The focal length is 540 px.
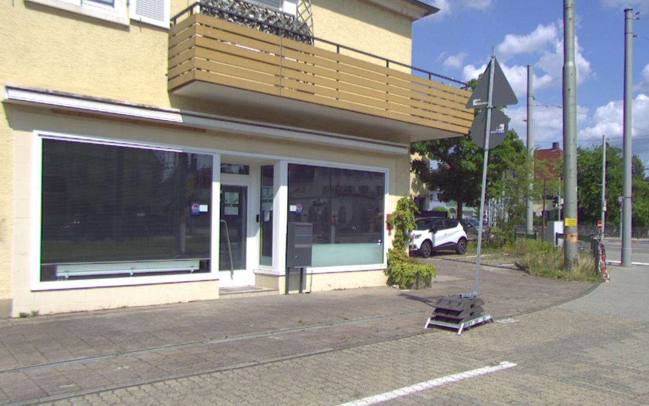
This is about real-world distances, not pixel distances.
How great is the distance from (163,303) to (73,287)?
4.67ft

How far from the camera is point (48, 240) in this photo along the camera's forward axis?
26.2 feet

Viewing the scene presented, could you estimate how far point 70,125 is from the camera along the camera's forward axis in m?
8.11

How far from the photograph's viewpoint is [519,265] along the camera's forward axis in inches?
685

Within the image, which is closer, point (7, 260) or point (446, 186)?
point (7, 260)

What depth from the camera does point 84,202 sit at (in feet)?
27.2

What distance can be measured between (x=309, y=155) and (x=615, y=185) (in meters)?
56.8

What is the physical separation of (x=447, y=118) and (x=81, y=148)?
7538 mm

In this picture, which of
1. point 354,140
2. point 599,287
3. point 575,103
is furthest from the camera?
point 575,103

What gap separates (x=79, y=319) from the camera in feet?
24.7

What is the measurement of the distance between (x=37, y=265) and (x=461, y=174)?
22.3 meters

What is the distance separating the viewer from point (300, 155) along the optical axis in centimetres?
1077

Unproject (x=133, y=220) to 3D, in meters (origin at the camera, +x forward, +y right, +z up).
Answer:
(8.69, -3.06, -0.27)

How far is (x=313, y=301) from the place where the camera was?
374 inches

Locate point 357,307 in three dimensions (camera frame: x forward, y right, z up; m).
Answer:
(8.93, 0.56, -1.68)

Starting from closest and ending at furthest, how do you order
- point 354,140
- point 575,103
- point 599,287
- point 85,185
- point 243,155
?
1. point 85,185
2. point 243,155
3. point 354,140
4. point 599,287
5. point 575,103

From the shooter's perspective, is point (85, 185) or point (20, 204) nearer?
point (20, 204)

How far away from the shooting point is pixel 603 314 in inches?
339

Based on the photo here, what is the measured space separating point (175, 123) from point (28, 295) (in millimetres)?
3385

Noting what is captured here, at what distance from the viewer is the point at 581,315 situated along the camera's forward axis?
8.55 meters

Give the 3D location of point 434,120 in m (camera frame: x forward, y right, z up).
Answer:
(11.80, 2.42, 1.73)

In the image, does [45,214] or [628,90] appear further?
[628,90]

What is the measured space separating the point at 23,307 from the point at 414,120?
780cm
